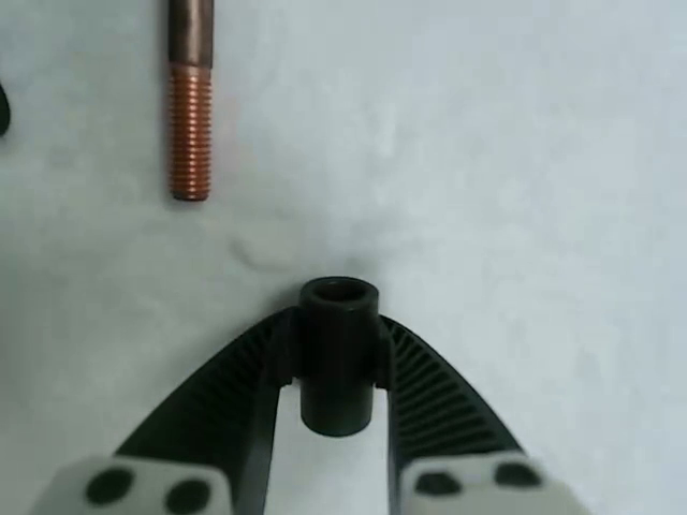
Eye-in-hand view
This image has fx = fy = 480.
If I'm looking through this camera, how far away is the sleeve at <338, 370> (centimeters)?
I'd say 11.7 cm.
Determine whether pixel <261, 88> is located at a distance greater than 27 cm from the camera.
no
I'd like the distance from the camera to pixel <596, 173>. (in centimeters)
Close to 12.2 cm.
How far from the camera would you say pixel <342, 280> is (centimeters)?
Approximately 12.3 cm.
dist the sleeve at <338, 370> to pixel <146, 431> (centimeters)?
I get 4.5 cm.
